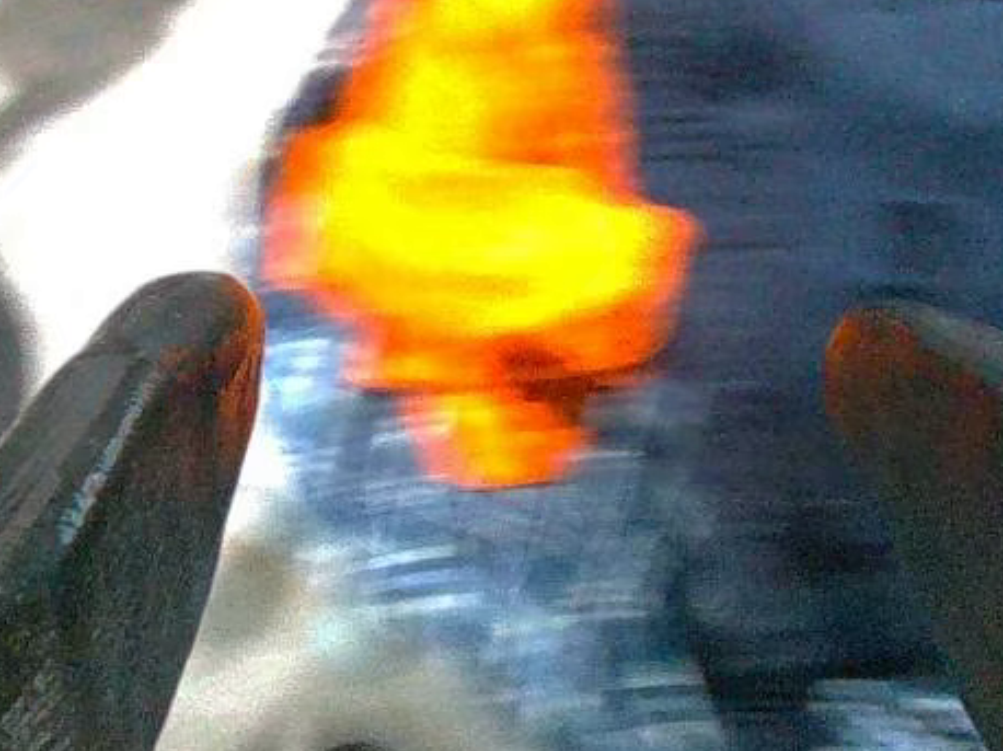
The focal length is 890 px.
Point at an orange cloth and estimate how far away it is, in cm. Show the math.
Pixel: (471, 241)
Edge pixels: (339, 91), (684, 280)
Size in the image = √((684 - 339)² + (280 - 91)²) = 393 px
Physical size ≈ 9.3 cm
Distance from the camera = focal length × physical size / size in the image = 890 × 9.3 / 393 = 21.1 cm
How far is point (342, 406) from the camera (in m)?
0.21
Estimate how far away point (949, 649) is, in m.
0.08
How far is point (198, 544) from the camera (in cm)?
8.2
